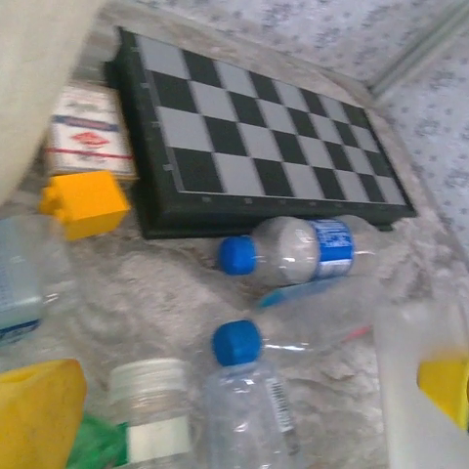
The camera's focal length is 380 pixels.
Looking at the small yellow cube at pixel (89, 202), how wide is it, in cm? The small yellow cube at pixel (89, 202) is roughly 5.3 cm across.
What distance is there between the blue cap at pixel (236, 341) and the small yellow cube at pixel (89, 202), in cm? The distance of the blue cap at pixel (236, 341) from the small yellow cube at pixel (89, 202) is about 12.9 cm.
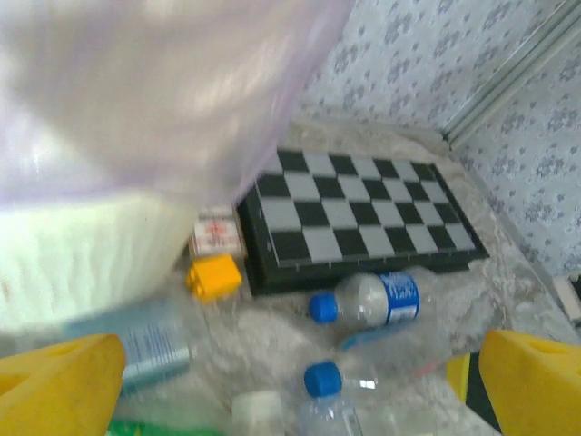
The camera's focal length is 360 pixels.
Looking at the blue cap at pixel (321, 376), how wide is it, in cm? The blue cap at pixel (321, 376) is roughly 3.3 cm across.
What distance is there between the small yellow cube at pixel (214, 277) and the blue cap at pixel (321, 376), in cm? The distance of the small yellow cube at pixel (214, 277) from the blue cap at pixel (321, 376) is about 13.0 cm.
